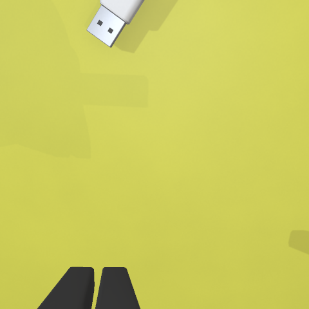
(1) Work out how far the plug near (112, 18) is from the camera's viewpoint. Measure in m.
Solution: around 0.125 meters
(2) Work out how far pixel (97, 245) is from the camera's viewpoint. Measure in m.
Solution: around 0.162 meters
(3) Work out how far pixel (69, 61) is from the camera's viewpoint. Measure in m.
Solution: around 0.136 meters
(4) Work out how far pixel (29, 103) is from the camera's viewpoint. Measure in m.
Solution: around 0.142 meters
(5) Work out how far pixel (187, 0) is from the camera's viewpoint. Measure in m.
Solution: around 0.130 meters
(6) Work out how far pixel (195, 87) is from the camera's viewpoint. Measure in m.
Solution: around 0.140 meters
